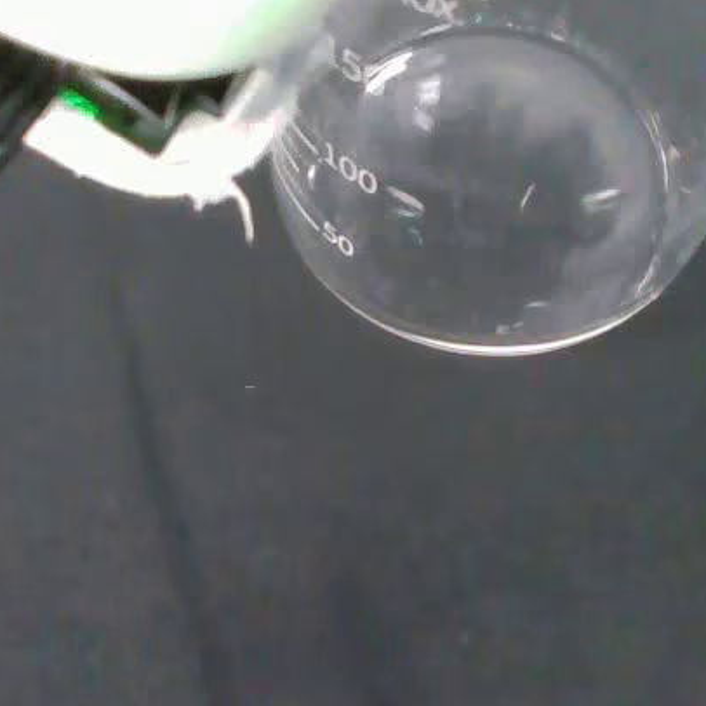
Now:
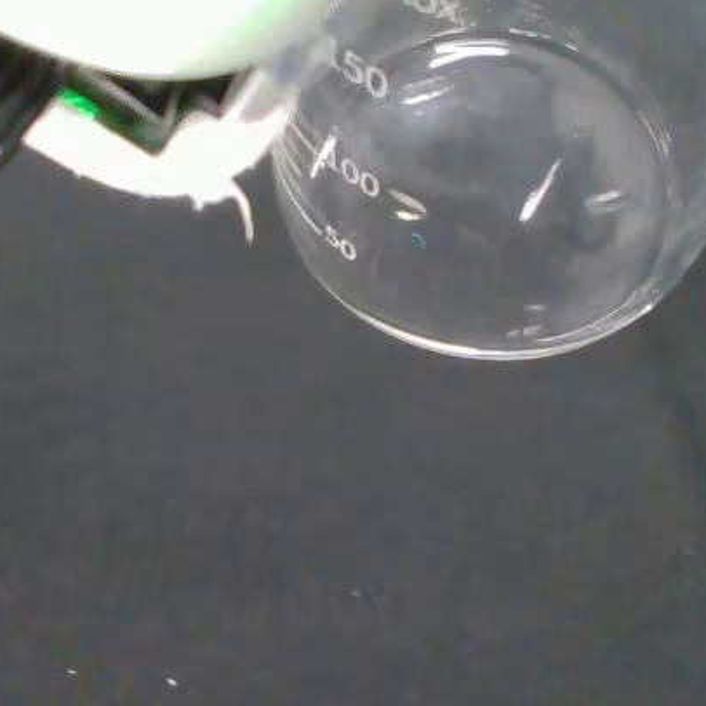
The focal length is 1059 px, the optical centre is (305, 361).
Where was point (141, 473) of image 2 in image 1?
out of view
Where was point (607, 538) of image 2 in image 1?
[36, 499]
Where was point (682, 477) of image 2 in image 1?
[120, 426]
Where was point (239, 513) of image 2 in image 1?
out of view
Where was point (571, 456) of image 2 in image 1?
[15, 423]
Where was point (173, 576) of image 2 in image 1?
out of view
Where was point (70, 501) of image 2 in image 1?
out of view
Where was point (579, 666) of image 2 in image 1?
out of view
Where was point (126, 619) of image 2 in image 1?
out of view
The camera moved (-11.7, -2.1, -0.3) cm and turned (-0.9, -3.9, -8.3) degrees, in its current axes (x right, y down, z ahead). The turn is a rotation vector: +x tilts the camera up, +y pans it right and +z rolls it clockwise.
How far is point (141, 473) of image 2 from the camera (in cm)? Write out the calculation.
In image 1: out of view, so can't triangulate
Depth ≈ 26.6 cm
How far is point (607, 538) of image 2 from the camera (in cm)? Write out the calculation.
In image 1: (36, 499)
Lens distortion: small
Corrected for the turn = (36, 499) rotated by (0.9, 3.9, 8.3) degrees = (96, 446)
Parallax in x = 96 − 607 = -511 px
Pixels from centre = 96 − 305 = -209 px
Depth = (focal length × move right − pixels from centre × move ahead) ÷ parallax = (1059 × (-11.7) − (-209) × (-0.3)) ÷ (-511) = (-12390.3 − 62.7) ÷ (-511) = -12453 ÷ (-511) = 24.4 cm
